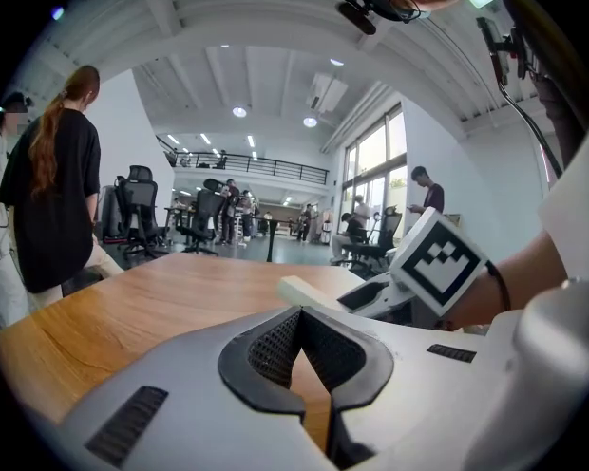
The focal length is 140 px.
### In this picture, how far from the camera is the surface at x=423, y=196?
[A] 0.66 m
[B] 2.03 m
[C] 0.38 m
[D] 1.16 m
B

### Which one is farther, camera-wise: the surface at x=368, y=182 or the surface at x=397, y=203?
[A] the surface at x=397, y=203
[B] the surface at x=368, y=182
B

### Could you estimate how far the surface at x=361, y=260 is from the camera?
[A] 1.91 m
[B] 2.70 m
B

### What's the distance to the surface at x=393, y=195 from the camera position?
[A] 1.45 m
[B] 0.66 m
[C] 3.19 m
C

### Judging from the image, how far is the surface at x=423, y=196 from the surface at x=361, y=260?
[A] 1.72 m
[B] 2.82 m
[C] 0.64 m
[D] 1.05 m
A

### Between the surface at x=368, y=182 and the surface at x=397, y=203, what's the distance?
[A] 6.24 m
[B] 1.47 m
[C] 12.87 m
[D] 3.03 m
B

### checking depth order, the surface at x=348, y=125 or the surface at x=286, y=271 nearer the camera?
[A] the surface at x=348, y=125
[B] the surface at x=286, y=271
B

